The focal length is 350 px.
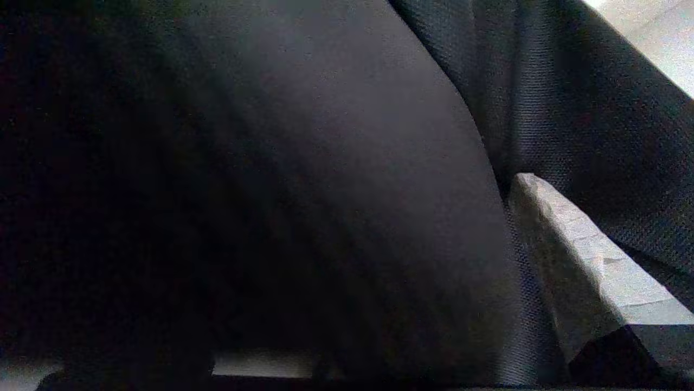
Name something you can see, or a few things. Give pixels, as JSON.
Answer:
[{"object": "black fabric", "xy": [326, 163]}]

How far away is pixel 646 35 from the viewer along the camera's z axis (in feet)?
1.455
